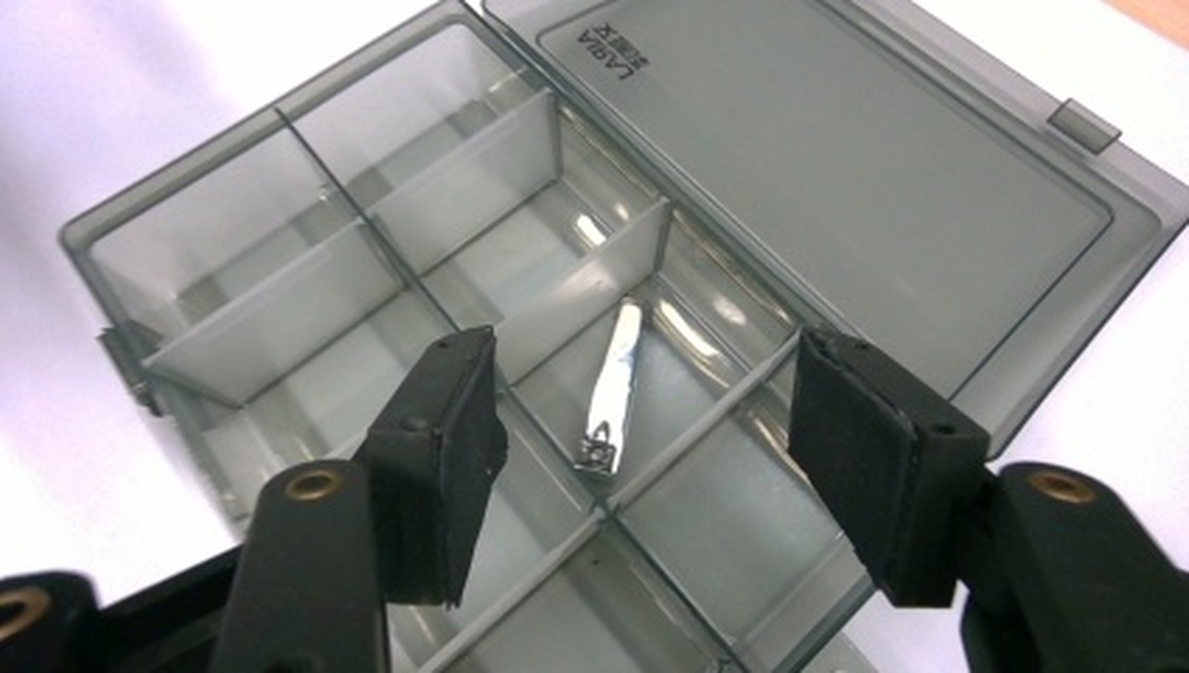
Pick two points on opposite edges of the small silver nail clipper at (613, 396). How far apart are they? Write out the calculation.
True size: about 5.2 cm
Edge pixels: (596, 471), (636, 305)
Size in pixels = sqrt((636 - 596)^2 + (471 - 305)^2) = 171 px
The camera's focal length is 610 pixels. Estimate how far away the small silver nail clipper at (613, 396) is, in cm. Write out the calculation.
Distance from the camera = focal length * true size / size in pixels = 610 * 5.2 / 171 = 18.5 cm
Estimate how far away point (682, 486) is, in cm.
17.2
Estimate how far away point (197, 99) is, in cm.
22.5
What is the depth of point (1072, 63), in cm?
22.5
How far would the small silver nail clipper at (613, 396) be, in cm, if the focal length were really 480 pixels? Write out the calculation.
Distance from the camera = focal length * true size / size in pixels = 480 * 5.2 / 171 = 14.6 cm
